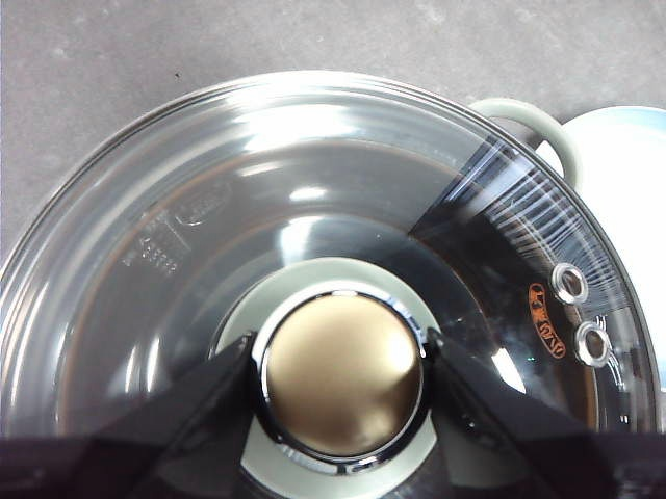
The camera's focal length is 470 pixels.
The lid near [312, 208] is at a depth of 18.4 centimeters.
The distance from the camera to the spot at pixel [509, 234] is 18.7 centimeters.
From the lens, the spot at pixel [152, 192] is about 16.5 centimeters away.
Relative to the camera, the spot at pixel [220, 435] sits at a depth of 9.4 centimeters.
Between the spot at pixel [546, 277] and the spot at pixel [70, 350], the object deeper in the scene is the spot at pixel [546, 277].
